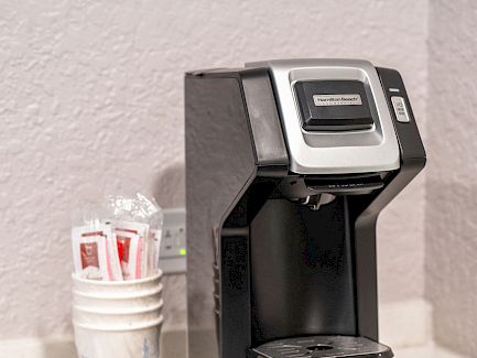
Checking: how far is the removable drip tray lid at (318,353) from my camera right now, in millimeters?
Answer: 1184 millimeters
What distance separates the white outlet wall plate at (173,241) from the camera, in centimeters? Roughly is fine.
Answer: 139 centimeters
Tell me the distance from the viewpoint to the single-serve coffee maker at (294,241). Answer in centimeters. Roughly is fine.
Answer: 123 centimeters
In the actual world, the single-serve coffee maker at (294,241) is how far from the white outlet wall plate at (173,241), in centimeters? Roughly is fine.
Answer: 20 centimeters
